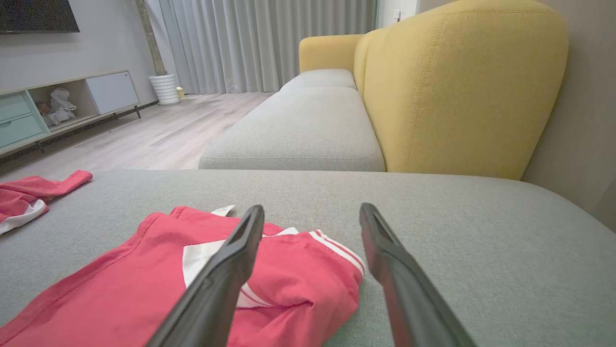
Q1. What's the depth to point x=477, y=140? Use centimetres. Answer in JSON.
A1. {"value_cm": 51.3}

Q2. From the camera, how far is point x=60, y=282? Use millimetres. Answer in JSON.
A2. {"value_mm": 254}

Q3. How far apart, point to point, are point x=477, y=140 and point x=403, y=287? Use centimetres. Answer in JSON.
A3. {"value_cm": 58.0}

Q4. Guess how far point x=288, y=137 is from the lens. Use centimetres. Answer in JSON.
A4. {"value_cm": 71.8}

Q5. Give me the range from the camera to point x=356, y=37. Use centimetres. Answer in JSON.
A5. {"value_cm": 248.2}

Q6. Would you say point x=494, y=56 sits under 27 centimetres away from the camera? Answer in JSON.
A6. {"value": false}

